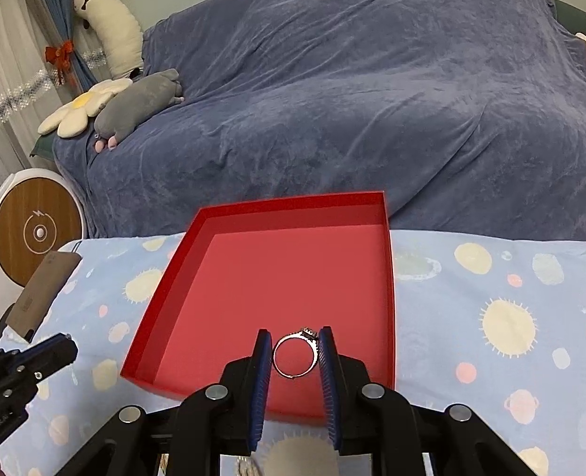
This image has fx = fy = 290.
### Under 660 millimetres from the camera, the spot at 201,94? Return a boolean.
False

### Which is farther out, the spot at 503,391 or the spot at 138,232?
Between the spot at 503,391 and the spot at 138,232, the greater distance from the camera belongs to the spot at 138,232.

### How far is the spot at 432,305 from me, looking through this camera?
From the lens, the spot at 432,305 is about 253 millimetres away.

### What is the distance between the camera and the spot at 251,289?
The range from the camera to the spot at 251,289 is 320 millimetres.

